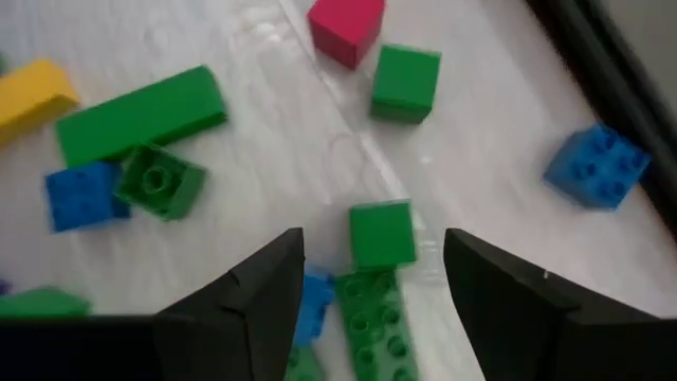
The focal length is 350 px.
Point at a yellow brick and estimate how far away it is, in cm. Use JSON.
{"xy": [38, 95], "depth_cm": 19.0}
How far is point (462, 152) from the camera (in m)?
0.20
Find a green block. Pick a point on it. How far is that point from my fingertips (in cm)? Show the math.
Where the fingertips would meet: at (371, 250), depth: about 10.9 cm
Green block: at (159, 114), depth: about 18.5 cm
Ahead = object depth - fingertip depth = 18.5 - 10.9 = 7.6 cm
Right of the fingertips: about -10.7 cm
Down from the fingertips: about -6.0 cm
Distance = sqrt(ahead^2 + right^2 + down^2) = sqrt(7.6^2 + (-10.7)^2 + (-6.0)^2) = 14.4 cm
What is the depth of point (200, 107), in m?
0.18
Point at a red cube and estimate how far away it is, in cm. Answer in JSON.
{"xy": [344, 20], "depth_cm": 17.0}
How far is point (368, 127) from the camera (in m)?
0.20
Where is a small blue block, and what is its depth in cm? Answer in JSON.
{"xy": [598, 165], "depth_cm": 17.1}
